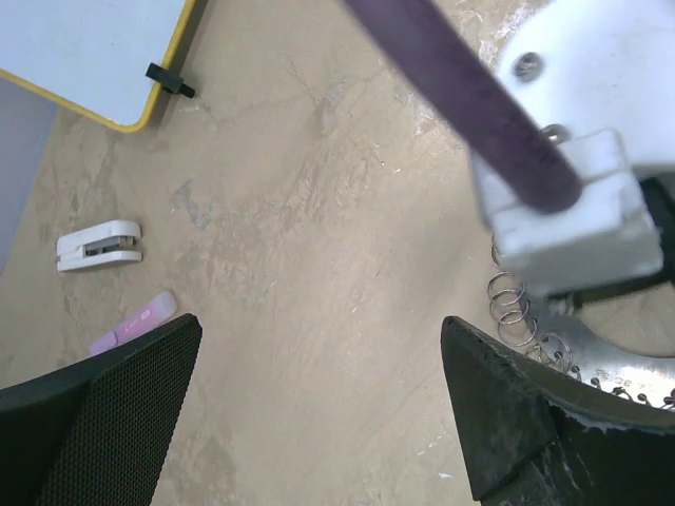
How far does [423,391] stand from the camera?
0.909ft

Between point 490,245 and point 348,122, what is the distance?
0.459 ft

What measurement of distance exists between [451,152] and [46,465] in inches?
10.36

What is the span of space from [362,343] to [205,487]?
0.670ft

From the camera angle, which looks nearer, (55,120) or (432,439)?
(432,439)

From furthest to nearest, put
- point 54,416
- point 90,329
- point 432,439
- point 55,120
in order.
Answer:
point 55,120, point 90,329, point 432,439, point 54,416

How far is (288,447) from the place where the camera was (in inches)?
12.70

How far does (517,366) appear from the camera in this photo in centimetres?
9.5

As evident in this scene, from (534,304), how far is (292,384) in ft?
0.614

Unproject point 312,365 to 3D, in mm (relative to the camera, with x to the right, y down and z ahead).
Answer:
(-23, 84, 316)

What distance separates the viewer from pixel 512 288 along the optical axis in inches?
10.05

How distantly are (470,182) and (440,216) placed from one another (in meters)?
0.029

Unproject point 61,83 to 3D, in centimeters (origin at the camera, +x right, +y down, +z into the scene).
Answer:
(-25.1, -15.4, 36.2)

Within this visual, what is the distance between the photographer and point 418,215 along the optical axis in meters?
0.285

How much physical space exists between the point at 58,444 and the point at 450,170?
255mm

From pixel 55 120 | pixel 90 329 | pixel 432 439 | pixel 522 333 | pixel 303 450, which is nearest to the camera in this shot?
pixel 522 333

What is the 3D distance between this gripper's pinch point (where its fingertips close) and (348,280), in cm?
15.8

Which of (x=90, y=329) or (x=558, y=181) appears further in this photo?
(x=90, y=329)

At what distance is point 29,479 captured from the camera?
6.6 cm

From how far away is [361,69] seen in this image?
1.015 feet

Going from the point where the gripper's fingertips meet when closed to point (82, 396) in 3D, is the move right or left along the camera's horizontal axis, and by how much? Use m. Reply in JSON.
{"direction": "left", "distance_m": 0.043}

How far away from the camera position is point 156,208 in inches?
15.79

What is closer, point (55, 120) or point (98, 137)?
point (98, 137)

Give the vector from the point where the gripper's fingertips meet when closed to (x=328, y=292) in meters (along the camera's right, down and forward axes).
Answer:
(-0.003, 0.002, 0.165)

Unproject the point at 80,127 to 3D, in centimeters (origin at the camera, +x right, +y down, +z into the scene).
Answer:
(-29.9, -14.8, 46.3)

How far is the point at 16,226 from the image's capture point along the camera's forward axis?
51.1 centimetres

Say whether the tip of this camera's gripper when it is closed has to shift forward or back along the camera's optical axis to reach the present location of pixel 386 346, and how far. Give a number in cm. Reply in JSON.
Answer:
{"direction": "forward", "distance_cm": 14.2}
